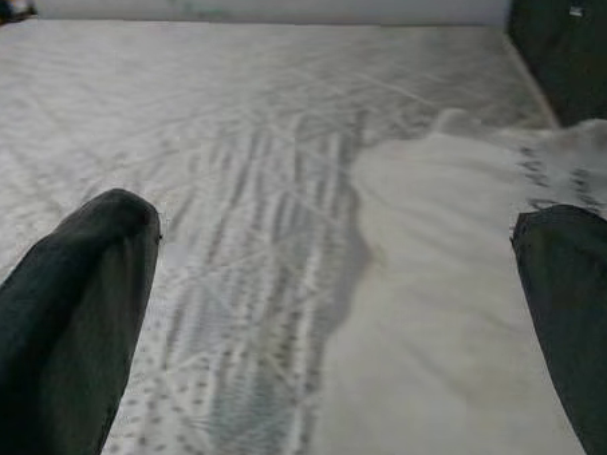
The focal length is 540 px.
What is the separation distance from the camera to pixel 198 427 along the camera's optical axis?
478 millimetres

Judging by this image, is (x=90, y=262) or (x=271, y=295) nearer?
(x=90, y=262)

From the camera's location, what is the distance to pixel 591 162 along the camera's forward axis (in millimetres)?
512

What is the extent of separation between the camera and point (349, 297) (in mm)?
454

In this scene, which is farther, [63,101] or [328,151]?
[63,101]

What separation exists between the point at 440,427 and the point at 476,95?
30.69 inches

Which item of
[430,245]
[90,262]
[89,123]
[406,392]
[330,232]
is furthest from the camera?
[89,123]

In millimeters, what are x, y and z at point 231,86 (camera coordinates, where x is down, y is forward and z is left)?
(-274, 1042, 141)

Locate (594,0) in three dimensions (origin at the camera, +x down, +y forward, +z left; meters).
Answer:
(-0.324, 0.767, -0.414)

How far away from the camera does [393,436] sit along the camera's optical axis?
334 millimetres

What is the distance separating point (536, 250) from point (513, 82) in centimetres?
102.6

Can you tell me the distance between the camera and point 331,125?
2.978 feet

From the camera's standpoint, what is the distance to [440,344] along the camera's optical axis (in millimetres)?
365

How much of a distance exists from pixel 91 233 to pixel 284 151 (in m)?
0.78

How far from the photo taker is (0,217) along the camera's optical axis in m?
0.72

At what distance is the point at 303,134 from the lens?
0.89m

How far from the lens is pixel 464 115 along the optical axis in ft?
2.00

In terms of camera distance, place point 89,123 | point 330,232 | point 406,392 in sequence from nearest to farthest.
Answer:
point 406,392 → point 330,232 → point 89,123

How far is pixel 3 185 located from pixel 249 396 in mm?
524

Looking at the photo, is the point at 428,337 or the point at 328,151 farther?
the point at 328,151

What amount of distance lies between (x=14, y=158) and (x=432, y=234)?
694 mm

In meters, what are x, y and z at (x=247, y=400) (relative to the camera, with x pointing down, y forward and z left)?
(0.155, 0.499, 0.051)

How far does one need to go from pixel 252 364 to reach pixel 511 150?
0.32 m
